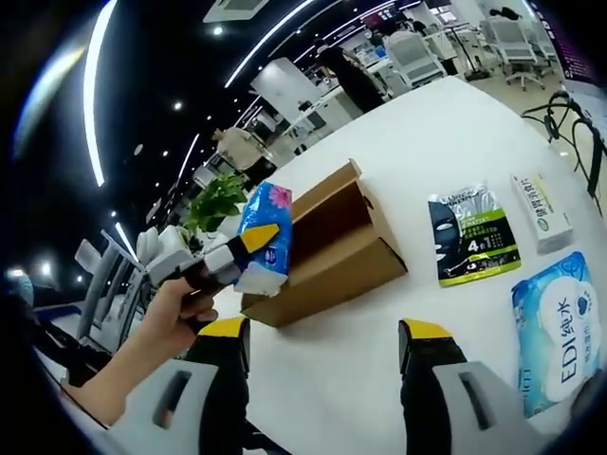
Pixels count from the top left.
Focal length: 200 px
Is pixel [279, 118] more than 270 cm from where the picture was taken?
Yes.

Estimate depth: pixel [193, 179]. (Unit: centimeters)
Close to 499.6 cm.

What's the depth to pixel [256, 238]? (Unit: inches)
Roughly 8.7 in from the viewpoint.

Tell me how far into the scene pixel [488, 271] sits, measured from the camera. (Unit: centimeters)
I'd estimate 17.3 cm.

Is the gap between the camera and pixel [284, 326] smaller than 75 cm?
Yes.

